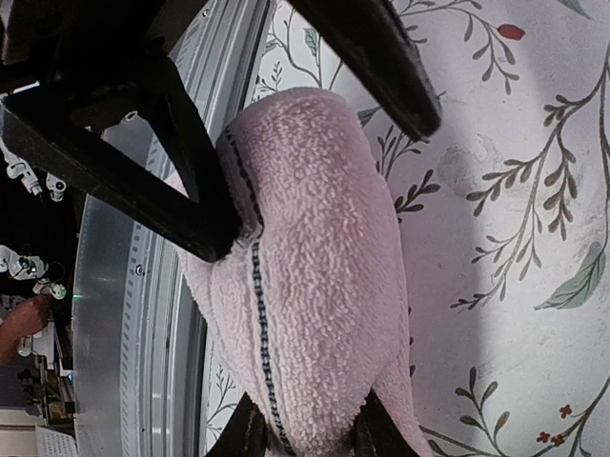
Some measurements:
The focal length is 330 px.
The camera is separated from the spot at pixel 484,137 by 9.6 cm.
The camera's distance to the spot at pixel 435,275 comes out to 10.1 cm.
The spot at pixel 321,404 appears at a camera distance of 6.4 cm.
